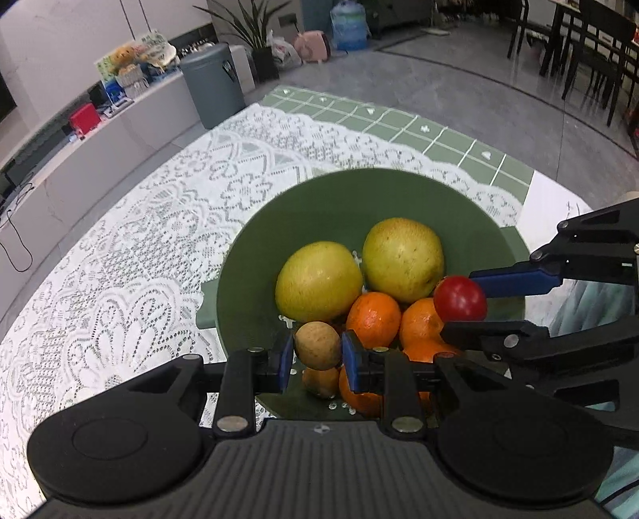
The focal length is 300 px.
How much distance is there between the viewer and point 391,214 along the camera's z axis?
0.244m

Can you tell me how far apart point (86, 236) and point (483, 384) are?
52.6 centimetres

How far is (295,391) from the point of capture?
0.185 metres

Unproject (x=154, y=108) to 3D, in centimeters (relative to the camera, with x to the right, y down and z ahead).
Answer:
(-81.4, -77.4, 114.3)

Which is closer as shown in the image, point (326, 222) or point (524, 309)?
point (524, 309)

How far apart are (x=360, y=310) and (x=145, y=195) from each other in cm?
38.0

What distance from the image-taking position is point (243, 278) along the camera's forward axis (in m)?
0.203

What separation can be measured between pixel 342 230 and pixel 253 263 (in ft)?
0.274

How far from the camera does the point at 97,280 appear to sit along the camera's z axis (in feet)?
1.031

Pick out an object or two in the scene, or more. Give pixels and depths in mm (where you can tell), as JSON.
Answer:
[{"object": "green bowl", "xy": [340, 200], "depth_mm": 239}, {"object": "small round tan fruit", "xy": [318, 345], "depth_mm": 149}, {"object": "white lace cloth", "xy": [120, 288]}, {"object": "green checked tablecloth", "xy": [451, 140], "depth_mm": 374}]

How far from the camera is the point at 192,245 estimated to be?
12.52 inches

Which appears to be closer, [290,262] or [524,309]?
[524,309]

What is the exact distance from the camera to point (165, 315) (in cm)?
27.1

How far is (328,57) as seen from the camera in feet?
5.615

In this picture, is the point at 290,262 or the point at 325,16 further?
the point at 325,16

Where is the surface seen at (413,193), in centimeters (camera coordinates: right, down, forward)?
(7.5, -5.9, 22.8)

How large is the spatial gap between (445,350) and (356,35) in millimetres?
2367

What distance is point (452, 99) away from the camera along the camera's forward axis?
1255 millimetres
